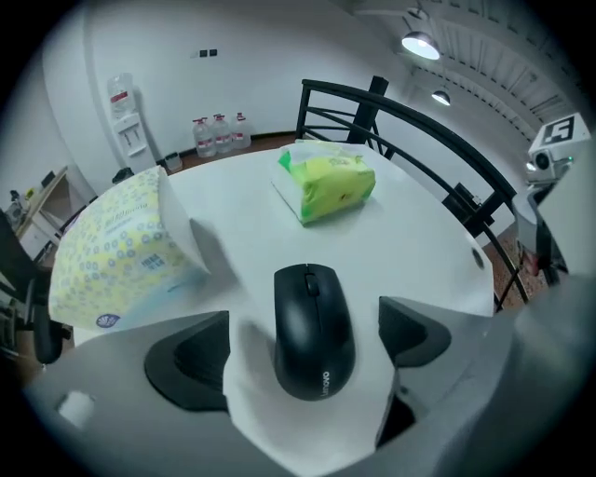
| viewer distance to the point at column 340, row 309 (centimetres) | 10.0 |
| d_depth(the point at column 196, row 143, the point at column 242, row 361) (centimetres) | 136.1 |
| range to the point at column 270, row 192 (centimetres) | 20.6 |
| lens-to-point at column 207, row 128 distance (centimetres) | 139.0 |
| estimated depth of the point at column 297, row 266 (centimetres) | 11.6 |
